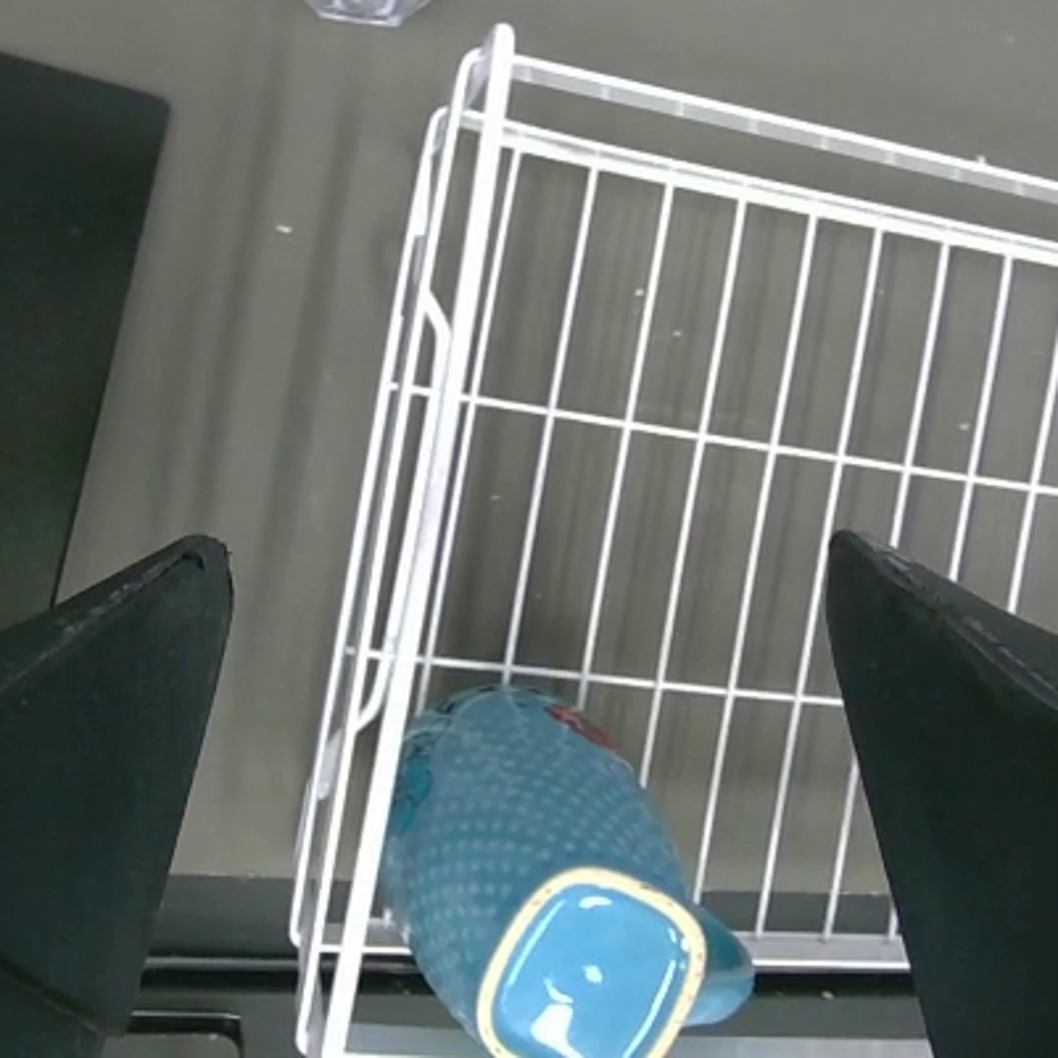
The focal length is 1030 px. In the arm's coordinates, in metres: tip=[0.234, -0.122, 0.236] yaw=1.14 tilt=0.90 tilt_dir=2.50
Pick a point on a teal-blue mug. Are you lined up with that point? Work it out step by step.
Teal-blue mug: at (547, 919)
Going straight down, the gripper lands at: (432, 515)
Error right in the image ≈ 0.023 m
Error up in the image ≈ -0.089 m
Image right, in the arm's axes = (cos(yaw), sin(yaw)) = (cos(1.14), sin(1.14)) = (0.418, 0.909)
Image up, in the arm's axes = (-sin(yaw), cos(yaw)) = (-0.909, 0.418)
Move = error right · image right + error up · image up = 0.023 · (0.418, 0.909) + (-0.089) · (-0.909, 0.418) = (0.091, -0.016) m
Goal = tip + move = (0.234, -0.122) + (0.091, -0.016) = (0.325, -0.138) m
Length of the move = √(0.091² + (-0.016)²) = 0.092 m
Lined up (within 0.02 m)? 0.092 ≥ 0.02, so no
